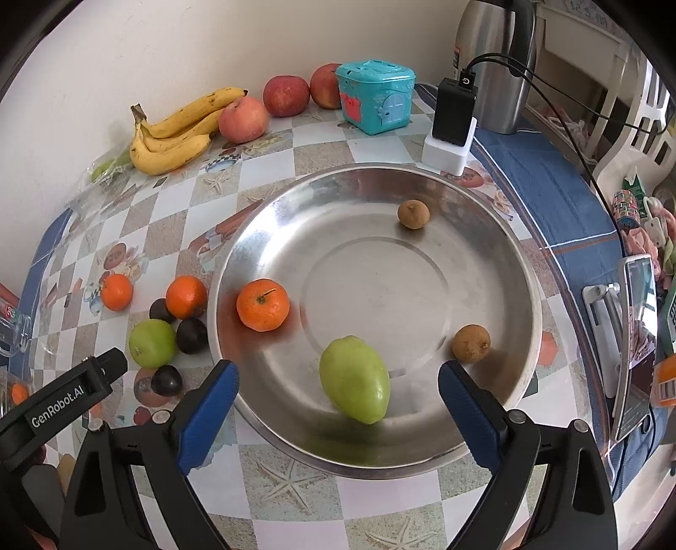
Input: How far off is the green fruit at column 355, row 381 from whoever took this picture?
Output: 13.5 centimetres
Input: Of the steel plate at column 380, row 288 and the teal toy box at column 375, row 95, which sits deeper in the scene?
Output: The teal toy box
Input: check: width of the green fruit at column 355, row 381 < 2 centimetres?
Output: No
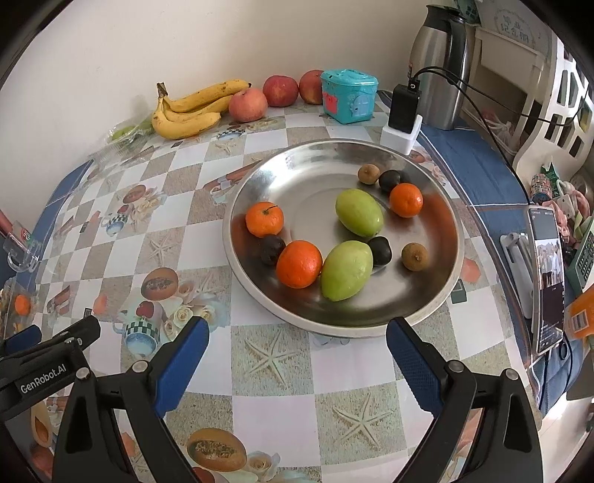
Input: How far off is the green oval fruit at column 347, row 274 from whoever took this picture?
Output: 16.8 centimetres
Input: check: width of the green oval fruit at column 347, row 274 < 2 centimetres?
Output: No
